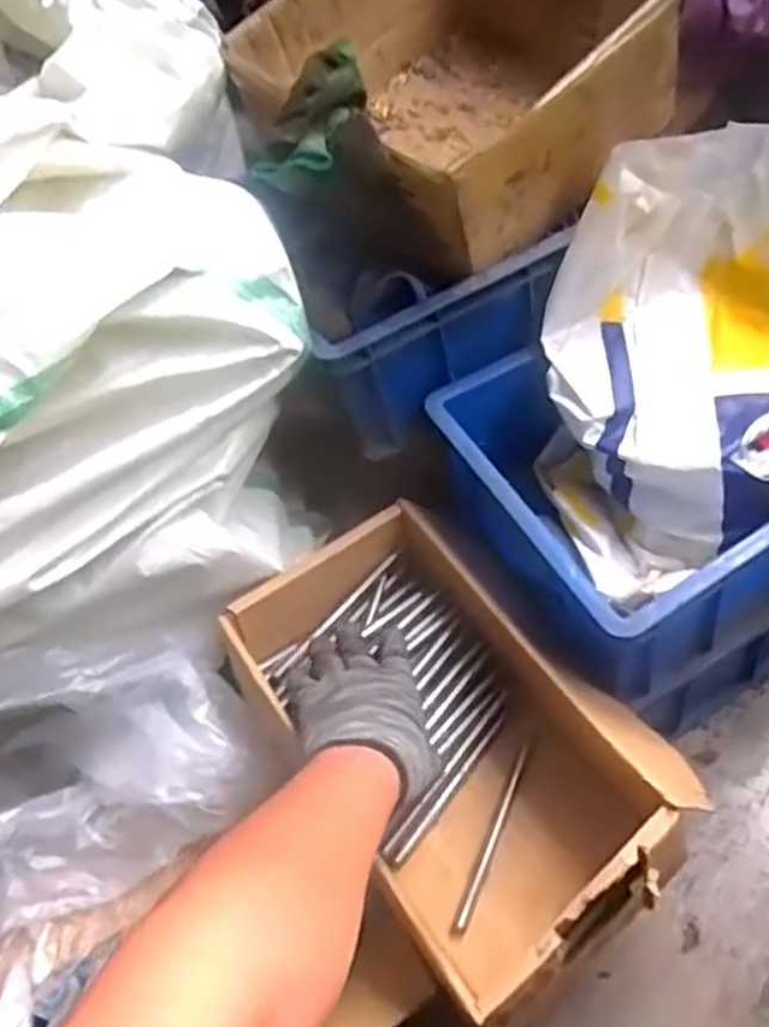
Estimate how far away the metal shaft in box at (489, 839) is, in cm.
72.7
